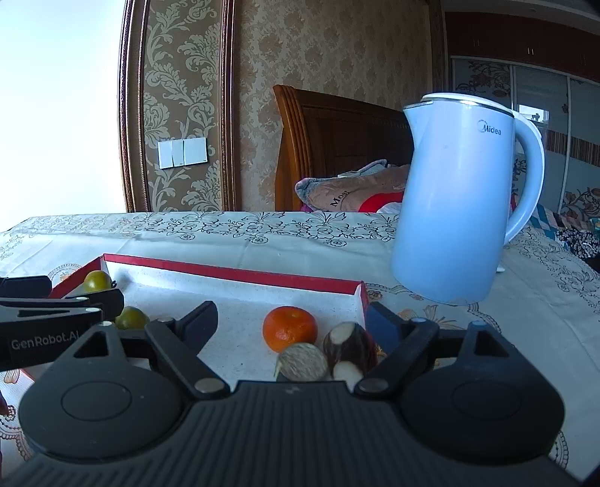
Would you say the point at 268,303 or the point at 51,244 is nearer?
the point at 268,303

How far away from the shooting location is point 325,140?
3.941 feet

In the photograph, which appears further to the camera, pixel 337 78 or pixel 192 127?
pixel 337 78

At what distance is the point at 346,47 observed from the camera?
50.17 inches

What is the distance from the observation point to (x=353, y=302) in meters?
0.261

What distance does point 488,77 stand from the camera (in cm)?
225.7

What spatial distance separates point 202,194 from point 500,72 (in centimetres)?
344.8

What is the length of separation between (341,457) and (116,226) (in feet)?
1.875

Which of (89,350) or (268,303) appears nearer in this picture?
(89,350)

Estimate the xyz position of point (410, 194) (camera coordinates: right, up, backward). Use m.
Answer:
(0.138, 0.049, -0.302)

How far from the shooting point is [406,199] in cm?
31.5

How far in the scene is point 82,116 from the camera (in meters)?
0.610

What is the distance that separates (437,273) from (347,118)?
1218mm

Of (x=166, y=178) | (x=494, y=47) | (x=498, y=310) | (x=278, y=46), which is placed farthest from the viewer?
(x=494, y=47)

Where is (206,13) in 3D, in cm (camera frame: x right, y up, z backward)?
(-29.8, 78.0, -70.8)

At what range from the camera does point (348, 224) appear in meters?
0.501

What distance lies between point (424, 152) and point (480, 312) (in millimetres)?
191

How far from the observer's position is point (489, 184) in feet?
0.761

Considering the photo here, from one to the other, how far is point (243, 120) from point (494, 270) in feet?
3.267

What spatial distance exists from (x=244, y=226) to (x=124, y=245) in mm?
209

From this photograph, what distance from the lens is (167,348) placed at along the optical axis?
0.227ft

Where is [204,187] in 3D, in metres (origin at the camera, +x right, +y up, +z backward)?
(-0.306, 0.172, -0.944)

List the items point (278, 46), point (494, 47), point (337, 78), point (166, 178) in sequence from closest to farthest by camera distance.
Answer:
1. point (166, 178)
2. point (278, 46)
3. point (337, 78)
4. point (494, 47)
